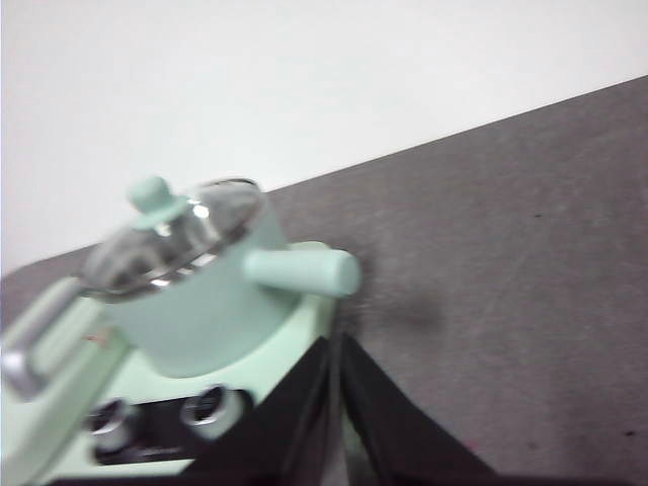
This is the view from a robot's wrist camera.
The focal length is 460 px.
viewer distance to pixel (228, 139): 765 millimeters
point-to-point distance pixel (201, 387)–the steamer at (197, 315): 56 millimeters
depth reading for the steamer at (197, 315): 320 millimeters
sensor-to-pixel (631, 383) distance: 276 millimeters
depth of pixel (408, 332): 381 millimeters
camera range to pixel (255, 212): 343 millimeters
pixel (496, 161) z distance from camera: 578 millimeters
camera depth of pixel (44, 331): 359 millimeters
